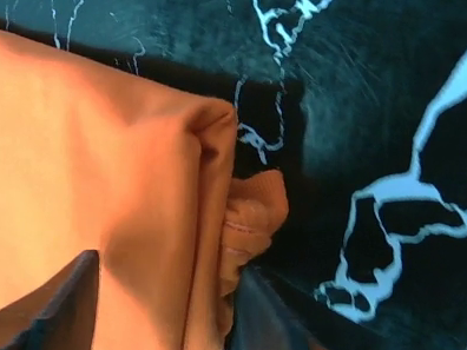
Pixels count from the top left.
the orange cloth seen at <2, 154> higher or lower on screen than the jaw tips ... Higher.
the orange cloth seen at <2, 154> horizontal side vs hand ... Left.
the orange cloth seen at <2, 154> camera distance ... 170 mm.
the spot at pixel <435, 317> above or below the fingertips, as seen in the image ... Below.
